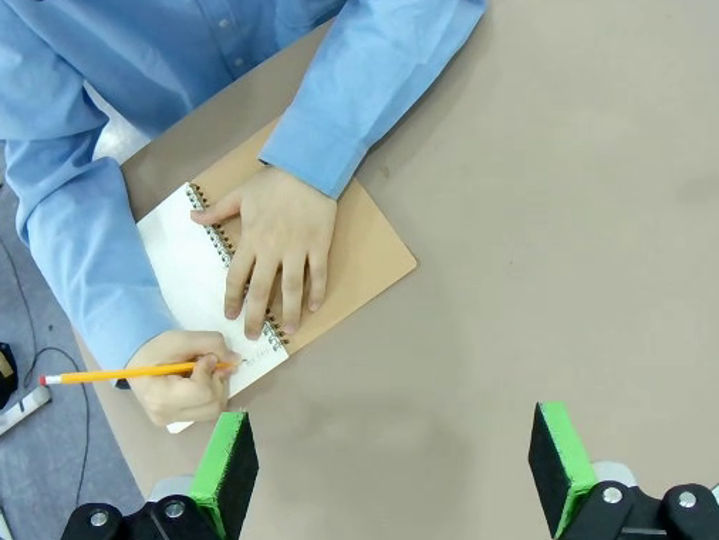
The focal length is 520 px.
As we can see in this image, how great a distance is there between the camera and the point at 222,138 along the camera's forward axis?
0.512 m

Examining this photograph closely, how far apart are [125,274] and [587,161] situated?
0.448 meters

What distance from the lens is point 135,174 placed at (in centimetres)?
53.1

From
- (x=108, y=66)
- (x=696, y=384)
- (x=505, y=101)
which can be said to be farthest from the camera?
(x=108, y=66)

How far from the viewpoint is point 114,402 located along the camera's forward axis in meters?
0.488

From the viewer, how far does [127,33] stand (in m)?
0.461

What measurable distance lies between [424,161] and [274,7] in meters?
0.266

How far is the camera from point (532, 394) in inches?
15.88

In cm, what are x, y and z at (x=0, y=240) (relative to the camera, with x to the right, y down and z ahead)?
(-144.2, -10.9, 171.6)

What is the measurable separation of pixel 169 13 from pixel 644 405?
1.955ft

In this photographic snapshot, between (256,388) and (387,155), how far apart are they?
0.246 m

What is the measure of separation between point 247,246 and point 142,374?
0.143 meters

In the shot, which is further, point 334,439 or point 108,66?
point 108,66

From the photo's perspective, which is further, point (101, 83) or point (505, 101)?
point (101, 83)

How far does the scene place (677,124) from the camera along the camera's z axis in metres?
0.412

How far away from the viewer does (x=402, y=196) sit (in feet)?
1.501

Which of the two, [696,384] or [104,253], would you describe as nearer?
[696,384]

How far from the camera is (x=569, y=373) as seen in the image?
0.400 m

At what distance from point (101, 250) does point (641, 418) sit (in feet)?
1.719

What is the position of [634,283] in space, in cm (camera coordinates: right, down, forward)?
(23.6, 1.2, 39.9)

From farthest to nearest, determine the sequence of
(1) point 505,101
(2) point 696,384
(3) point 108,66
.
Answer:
1. (3) point 108,66
2. (1) point 505,101
3. (2) point 696,384

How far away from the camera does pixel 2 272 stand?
168.6cm

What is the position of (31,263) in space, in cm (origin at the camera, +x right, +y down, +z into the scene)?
(-121.8, -1.8, 164.8)
